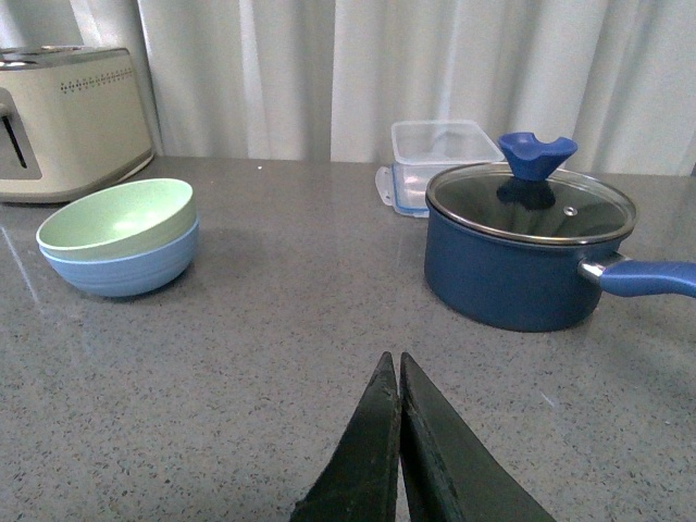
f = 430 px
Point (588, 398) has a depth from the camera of 0.287 metres.
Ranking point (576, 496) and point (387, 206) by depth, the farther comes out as point (387, 206).
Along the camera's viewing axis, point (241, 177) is 0.683 metres out.
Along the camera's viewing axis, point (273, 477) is 0.238 metres out.
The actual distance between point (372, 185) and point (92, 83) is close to 0.407 metres.
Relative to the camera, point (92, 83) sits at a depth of 0.578 metres.
